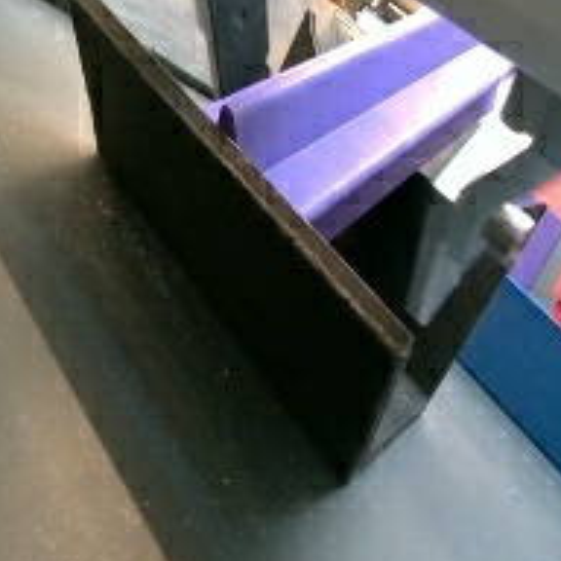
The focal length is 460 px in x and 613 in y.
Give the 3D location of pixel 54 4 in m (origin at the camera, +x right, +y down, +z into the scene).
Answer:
(-0.137, -0.126, 0.281)

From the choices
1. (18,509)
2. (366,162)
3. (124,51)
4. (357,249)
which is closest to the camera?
(18,509)

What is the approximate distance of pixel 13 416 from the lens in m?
0.072

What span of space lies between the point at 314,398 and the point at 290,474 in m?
0.014

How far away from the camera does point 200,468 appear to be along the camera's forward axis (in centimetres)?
8.8

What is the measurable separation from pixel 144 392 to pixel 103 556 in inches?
1.21

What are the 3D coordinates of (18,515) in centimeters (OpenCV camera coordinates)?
(-3.5, 2.4, 6.2)

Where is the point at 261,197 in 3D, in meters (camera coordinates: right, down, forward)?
(-0.004, -0.013, 0.095)

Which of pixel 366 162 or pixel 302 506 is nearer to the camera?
pixel 302 506

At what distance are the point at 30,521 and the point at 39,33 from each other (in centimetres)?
21.2

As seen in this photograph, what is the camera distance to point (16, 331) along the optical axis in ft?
0.276

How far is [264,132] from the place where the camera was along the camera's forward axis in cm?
13.5

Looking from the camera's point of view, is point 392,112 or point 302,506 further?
point 392,112

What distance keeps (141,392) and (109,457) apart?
0.054 ft

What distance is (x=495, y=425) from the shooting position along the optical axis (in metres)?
0.236

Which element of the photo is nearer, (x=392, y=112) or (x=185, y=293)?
(x=185, y=293)

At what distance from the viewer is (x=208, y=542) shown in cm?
7.7

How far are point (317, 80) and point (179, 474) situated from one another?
0.327 ft

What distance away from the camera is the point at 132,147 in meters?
0.136

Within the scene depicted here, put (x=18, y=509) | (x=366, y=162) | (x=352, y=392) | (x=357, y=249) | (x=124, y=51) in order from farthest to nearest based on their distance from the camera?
(x=357, y=249) → (x=366, y=162) → (x=124, y=51) → (x=352, y=392) → (x=18, y=509)

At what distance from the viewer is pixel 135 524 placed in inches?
2.82

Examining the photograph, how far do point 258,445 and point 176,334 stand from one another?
30 millimetres

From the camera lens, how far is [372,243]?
0.605ft
